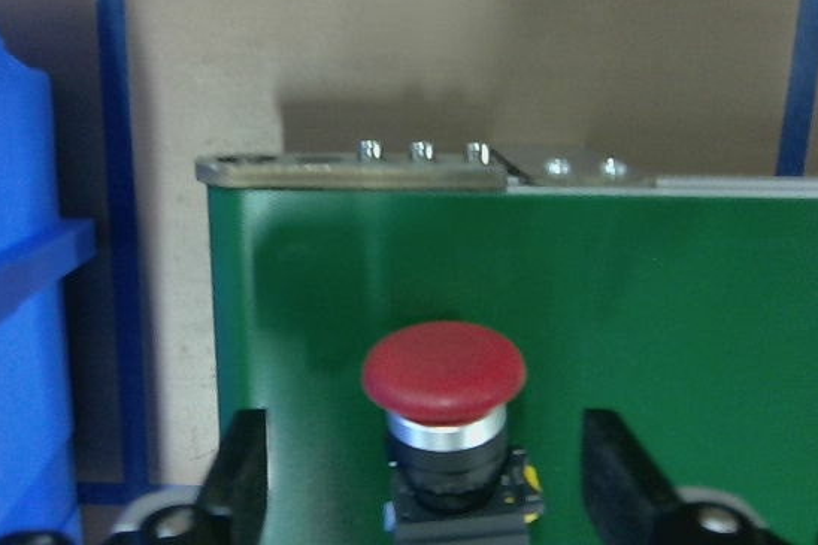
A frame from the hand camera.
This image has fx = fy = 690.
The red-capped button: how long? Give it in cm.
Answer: 4.1 cm.
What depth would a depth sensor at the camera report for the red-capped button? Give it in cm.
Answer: 17.3 cm.
